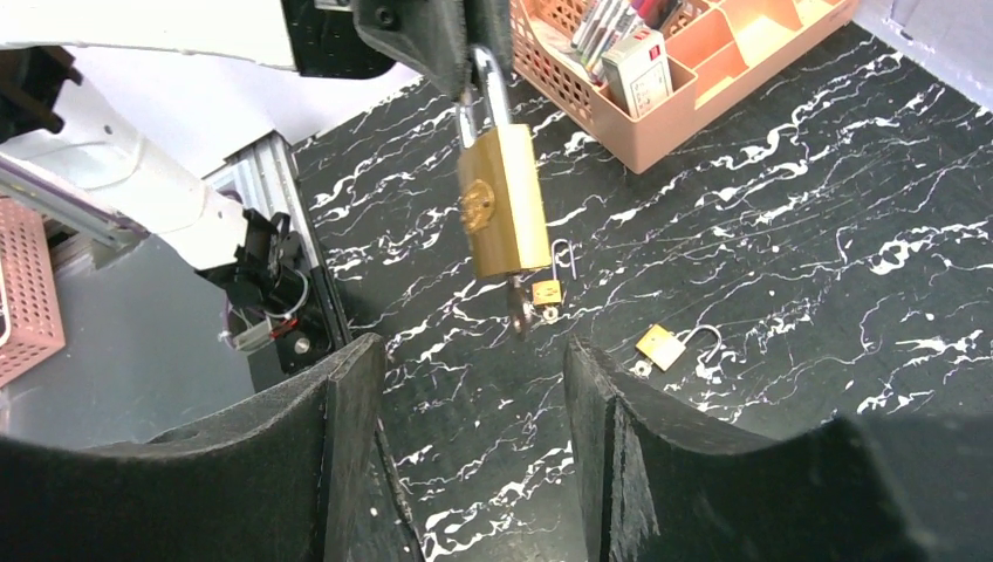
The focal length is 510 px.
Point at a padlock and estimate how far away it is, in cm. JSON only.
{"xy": [498, 172], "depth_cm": 13.9}
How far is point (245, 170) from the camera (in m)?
0.780
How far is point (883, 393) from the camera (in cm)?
42.8
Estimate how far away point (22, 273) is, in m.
0.736
